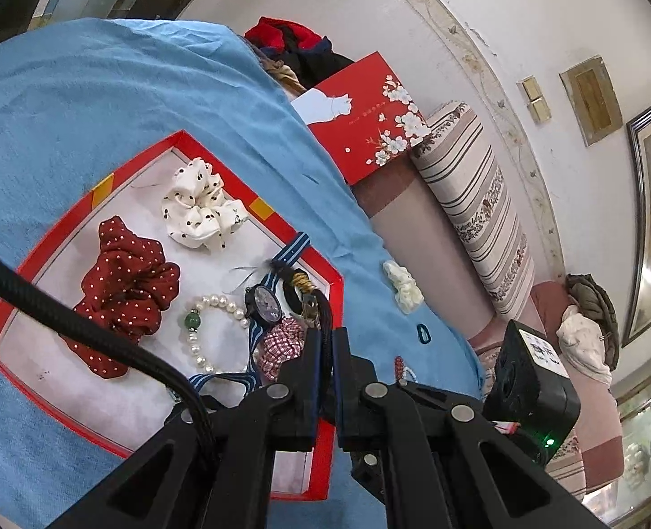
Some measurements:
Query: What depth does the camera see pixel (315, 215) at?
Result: About 0.434 metres
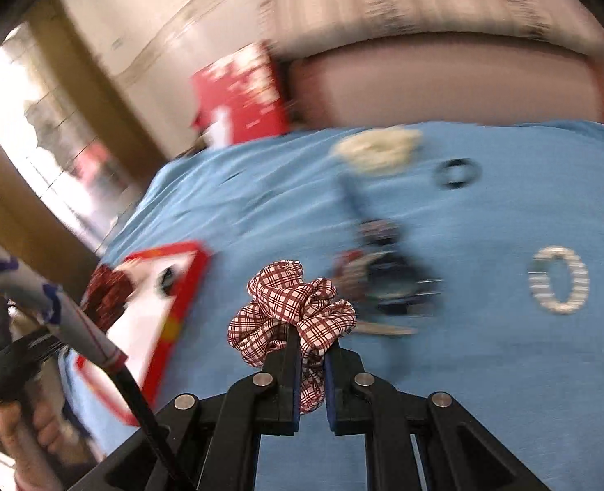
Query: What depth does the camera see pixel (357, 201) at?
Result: About 0.306 metres
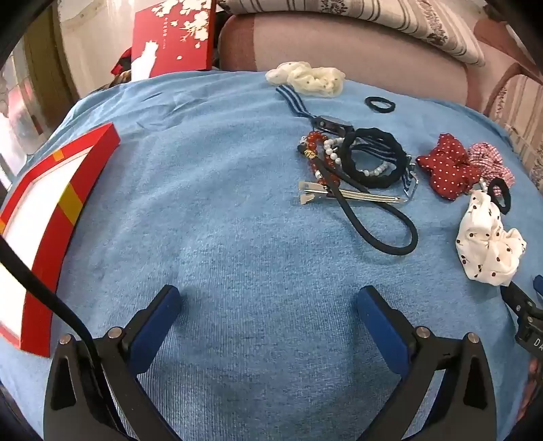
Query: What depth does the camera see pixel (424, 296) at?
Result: About 0.096 metres
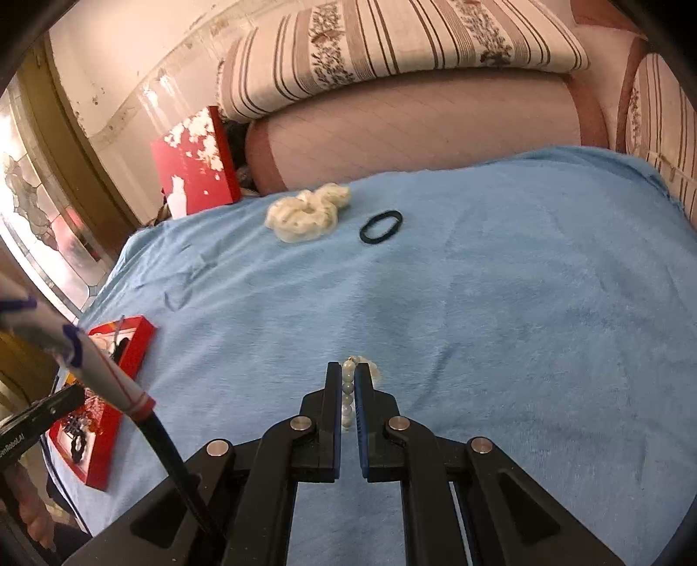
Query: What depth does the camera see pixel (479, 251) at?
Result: About 0.239 metres
